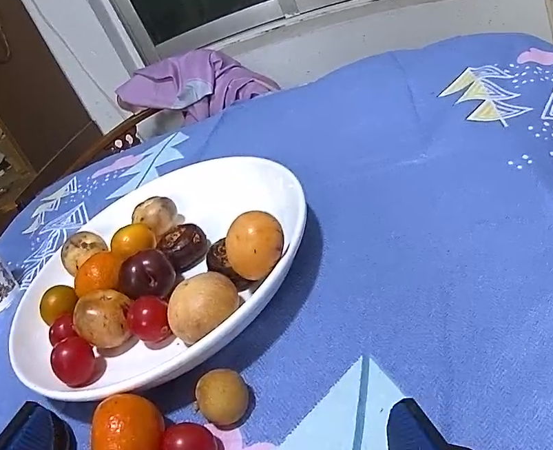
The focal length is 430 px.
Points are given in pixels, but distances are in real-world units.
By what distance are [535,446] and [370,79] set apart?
45.7 cm

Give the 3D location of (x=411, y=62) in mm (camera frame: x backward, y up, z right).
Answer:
(-515, 217, 181)

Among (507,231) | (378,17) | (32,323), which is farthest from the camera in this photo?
(378,17)

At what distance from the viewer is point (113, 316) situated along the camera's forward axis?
0.821 feet

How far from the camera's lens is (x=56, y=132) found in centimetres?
125.3

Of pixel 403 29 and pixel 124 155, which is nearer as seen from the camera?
pixel 124 155

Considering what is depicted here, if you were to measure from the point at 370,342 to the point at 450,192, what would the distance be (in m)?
0.140

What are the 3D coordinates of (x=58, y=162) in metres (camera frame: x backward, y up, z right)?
(-1.209, 0.217, -0.678)

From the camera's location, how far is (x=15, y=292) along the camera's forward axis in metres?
0.414

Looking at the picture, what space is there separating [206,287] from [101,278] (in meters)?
0.100

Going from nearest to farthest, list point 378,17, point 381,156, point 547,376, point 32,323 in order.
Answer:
point 547,376 → point 32,323 → point 381,156 → point 378,17

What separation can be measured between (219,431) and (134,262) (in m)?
0.132

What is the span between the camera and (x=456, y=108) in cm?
38.2

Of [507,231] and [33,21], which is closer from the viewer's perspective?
[507,231]

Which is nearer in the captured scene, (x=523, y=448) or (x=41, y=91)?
(x=523, y=448)

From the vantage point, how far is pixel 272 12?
4.374 feet

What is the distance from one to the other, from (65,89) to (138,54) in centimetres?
29.4

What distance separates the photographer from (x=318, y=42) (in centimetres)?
127.2

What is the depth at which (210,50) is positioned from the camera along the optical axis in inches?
42.03

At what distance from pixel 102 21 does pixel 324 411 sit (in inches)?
57.96

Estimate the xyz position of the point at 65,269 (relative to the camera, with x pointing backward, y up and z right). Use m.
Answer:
(-0.363, -0.038, -0.198)

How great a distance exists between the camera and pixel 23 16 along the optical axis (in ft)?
3.815

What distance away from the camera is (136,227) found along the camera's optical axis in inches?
13.01
